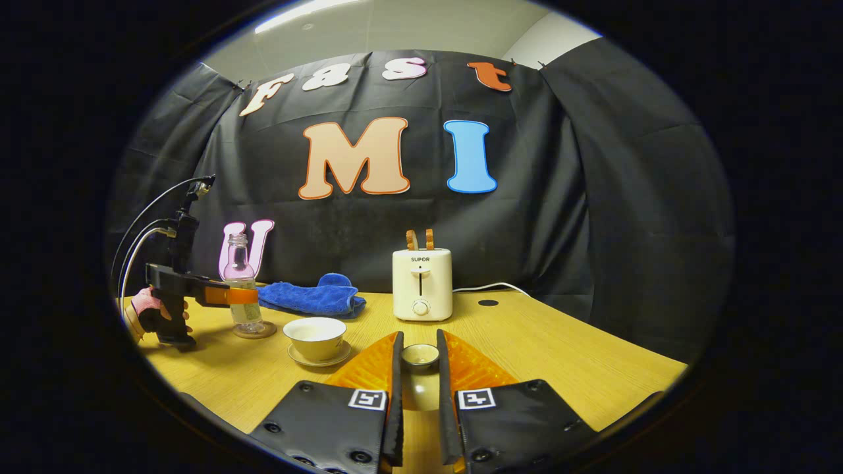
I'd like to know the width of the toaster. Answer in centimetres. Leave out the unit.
12.4

